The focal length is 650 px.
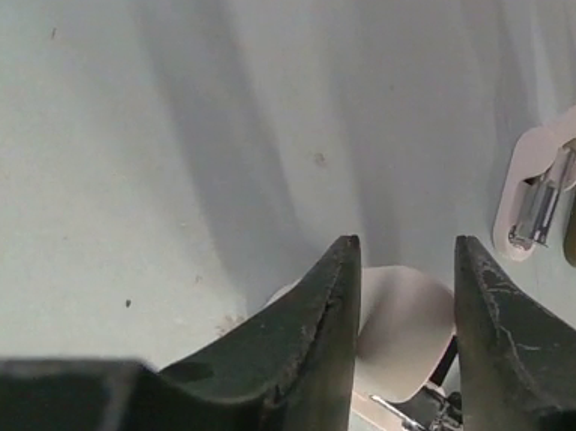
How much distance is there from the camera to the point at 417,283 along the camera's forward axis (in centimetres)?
14.9

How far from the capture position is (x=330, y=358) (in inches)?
3.80

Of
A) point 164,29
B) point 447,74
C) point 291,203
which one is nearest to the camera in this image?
point 164,29

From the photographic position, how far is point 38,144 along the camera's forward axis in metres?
0.204

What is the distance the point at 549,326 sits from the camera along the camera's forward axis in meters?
0.087

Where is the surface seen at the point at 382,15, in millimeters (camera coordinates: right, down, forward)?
(39, -83, 262)

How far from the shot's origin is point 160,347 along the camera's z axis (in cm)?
23.0

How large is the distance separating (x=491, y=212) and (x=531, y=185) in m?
0.025

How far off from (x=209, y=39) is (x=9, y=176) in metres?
0.075

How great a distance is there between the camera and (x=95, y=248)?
216 millimetres

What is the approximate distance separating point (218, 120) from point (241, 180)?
0.075ft

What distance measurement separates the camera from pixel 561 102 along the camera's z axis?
1.079 feet

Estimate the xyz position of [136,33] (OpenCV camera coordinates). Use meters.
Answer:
(-0.047, -0.058, 0.214)

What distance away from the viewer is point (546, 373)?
0.070m

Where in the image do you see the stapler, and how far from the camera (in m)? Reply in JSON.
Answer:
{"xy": [399, 328], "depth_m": 0.147}

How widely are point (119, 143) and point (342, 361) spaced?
130 mm

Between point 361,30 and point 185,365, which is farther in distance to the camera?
point 361,30

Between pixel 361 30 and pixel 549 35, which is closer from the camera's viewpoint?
pixel 361 30
